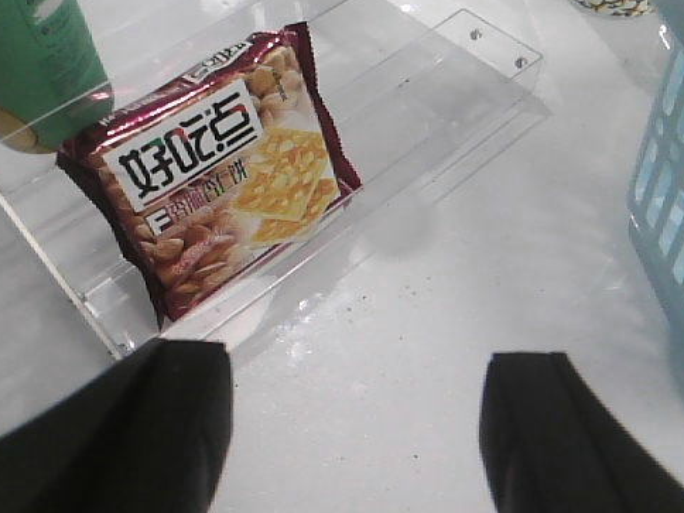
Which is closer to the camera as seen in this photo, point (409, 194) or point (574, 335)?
point (574, 335)

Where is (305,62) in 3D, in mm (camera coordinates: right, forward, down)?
(-20, 379, -106)

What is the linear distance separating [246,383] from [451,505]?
12.7cm

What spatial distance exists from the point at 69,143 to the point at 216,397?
267 mm

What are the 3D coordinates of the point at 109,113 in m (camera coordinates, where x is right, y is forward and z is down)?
(-0.116, 0.348, -0.071)

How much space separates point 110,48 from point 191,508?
54.0 centimetres

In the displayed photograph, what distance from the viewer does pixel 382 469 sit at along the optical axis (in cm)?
36.1

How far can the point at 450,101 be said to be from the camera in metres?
0.511

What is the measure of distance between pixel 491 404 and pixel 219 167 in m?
0.277

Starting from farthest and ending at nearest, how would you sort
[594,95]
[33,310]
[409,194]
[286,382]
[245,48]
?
1. [594,95]
2. [409,194]
3. [33,310]
4. [286,382]
5. [245,48]

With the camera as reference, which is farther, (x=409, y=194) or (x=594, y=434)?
(x=409, y=194)

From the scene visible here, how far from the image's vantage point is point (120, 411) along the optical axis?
9.4cm

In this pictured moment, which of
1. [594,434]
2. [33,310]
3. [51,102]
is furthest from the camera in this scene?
[33,310]

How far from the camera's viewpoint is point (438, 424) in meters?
0.372

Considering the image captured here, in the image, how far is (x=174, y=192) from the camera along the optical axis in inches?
13.91

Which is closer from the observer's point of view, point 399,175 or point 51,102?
point 51,102

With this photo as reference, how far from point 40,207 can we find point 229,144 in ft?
0.596

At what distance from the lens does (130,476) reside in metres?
0.085

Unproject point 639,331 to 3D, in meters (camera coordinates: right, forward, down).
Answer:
(0.172, 0.398, 0.043)

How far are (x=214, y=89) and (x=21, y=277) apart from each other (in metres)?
0.190

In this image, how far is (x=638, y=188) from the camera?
41.2 centimetres

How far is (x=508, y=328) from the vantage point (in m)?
0.403

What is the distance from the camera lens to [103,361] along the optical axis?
406 millimetres
